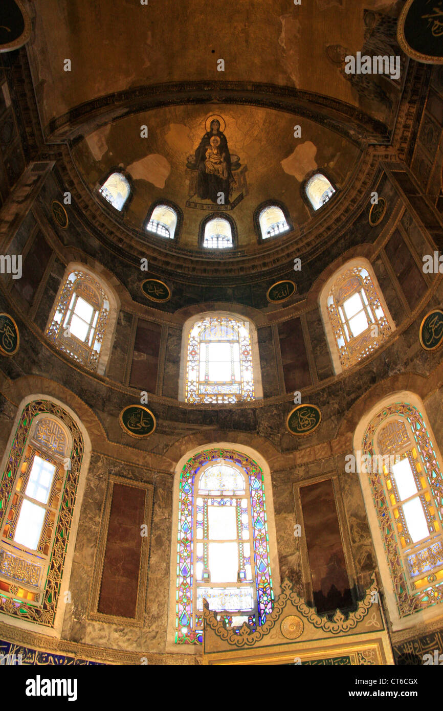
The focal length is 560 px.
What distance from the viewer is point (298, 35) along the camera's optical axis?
1346 centimetres

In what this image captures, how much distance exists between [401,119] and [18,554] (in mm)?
10893

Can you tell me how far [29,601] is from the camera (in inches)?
295

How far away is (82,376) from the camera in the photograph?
10555mm

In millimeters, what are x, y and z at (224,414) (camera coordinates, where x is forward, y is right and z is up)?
(11281, 57, -1187)

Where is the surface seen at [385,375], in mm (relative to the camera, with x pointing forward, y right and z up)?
(9883, 2885, -347)

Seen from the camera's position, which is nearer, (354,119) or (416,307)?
(416,307)

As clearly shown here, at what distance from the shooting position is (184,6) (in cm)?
1370

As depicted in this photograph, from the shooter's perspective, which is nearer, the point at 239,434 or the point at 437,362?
the point at 437,362

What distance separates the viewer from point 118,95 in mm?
13922

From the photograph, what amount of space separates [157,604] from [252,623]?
57.6 inches

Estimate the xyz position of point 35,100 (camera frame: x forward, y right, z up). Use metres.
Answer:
(11.48, -3.80, 5.22)

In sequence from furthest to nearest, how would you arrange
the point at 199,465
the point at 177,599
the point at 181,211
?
the point at 181,211 > the point at 199,465 > the point at 177,599

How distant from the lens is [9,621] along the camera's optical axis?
23.2ft

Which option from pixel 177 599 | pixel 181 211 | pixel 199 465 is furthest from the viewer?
pixel 181 211

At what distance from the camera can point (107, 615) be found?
26.6 ft

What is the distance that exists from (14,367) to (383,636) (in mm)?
6617

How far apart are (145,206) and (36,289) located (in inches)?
229

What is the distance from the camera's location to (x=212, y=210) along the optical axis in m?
16.0

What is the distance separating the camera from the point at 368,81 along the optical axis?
12656 millimetres

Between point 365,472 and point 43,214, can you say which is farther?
point 43,214

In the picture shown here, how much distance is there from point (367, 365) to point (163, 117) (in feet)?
30.5
